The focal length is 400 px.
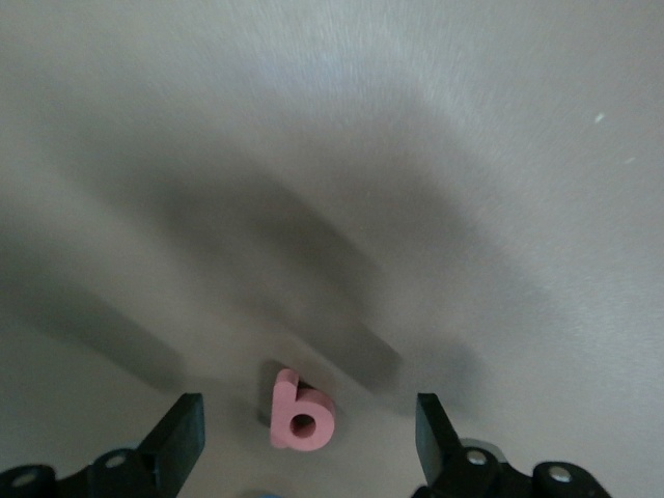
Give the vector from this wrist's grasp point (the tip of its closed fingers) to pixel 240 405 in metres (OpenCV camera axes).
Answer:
(-0.030, 0.002, 0.007)

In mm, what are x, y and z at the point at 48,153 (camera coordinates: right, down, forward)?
(-99, -34, 137)

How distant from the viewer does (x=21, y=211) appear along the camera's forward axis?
143 mm

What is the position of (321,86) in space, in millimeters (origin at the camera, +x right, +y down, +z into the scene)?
(-5, -54, 130)

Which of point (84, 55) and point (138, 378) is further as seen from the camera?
point (138, 378)

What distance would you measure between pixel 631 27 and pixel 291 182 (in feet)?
0.39

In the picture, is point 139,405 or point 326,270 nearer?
point 326,270

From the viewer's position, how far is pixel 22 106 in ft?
0.43

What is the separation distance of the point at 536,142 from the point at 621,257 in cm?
5.7

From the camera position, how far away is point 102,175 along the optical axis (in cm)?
13.9

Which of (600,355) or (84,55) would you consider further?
(600,355)

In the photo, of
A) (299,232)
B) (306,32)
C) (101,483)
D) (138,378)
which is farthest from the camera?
(138,378)

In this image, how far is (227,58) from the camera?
5.01 inches

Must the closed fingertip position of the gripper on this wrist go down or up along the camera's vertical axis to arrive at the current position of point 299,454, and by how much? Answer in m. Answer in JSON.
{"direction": "down", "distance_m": 0.028}

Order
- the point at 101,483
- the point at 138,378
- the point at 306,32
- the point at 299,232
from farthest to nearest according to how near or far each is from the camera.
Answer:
the point at 138,378
the point at 299,232
the point at 306,32
the point at 101,483

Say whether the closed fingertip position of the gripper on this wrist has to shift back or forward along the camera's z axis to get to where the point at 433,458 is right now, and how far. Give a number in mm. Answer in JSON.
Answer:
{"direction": "back", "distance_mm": 41}

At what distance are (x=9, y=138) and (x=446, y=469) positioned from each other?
171 mm

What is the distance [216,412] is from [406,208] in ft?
0.39

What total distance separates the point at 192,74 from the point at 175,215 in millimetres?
48

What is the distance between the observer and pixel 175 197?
0.14 metres

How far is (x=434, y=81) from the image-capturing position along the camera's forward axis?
129mm

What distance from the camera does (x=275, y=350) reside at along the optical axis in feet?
0.53

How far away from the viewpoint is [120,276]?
0.15m

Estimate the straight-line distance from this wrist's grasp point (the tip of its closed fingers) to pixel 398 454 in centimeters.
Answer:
5.1

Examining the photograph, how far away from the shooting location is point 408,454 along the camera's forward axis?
0.18 metres

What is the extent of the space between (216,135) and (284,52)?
0.115ft

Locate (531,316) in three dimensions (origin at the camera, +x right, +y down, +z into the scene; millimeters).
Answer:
(77, 25, 157)
